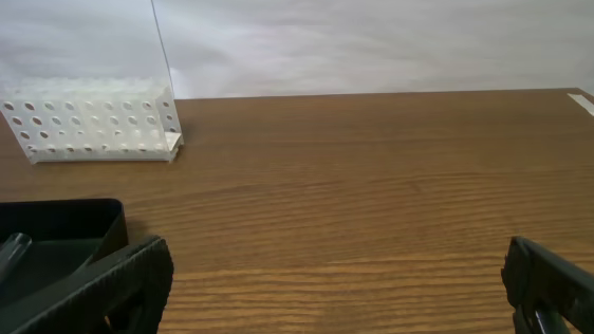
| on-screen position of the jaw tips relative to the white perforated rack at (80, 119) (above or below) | below |
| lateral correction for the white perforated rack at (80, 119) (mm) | left 330 |
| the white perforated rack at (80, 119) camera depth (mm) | 413 |
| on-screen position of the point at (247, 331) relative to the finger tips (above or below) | below |
